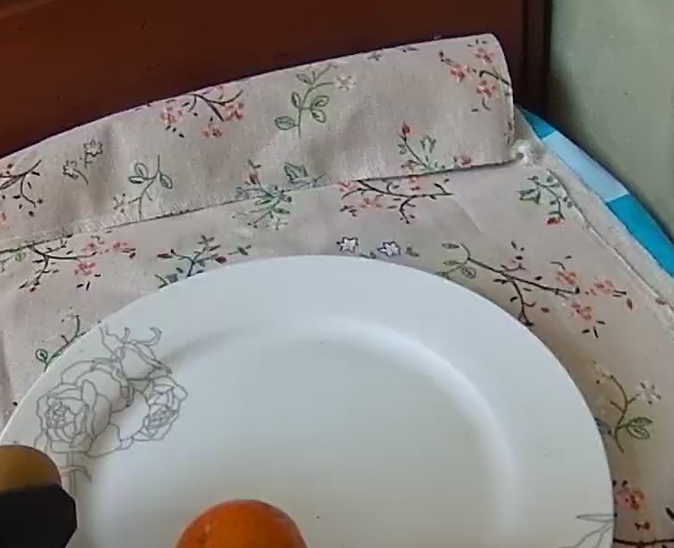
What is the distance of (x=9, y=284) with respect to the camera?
308 mm

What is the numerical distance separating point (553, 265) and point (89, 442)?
203 millimetres

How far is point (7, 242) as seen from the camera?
0.328 meters

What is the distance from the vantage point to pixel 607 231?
0.302 m

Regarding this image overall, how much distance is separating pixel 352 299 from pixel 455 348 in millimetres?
45

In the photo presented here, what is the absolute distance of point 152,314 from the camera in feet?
0.855

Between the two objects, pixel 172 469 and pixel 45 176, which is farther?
pixel 45 176

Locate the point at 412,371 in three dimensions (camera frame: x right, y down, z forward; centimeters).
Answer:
(2.7, 3.4, 24.0)

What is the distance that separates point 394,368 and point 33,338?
0.154 metres

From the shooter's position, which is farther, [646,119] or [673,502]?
[646,119]

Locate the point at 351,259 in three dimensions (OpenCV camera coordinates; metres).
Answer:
(0.006, -0.006, 0.274)

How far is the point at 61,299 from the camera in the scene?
0.960ft

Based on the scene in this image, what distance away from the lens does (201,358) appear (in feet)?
0.824

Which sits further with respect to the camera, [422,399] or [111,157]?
[111,157]

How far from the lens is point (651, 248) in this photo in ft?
0.953

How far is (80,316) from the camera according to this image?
11.01 inches

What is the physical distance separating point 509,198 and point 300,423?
0.161 metres

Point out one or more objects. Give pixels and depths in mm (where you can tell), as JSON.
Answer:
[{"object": "cabinet", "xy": [152, 3], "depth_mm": 316}, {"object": "brownish fruit", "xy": [5, 471]}, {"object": "cloth", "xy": [152, 204], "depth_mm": 336}]
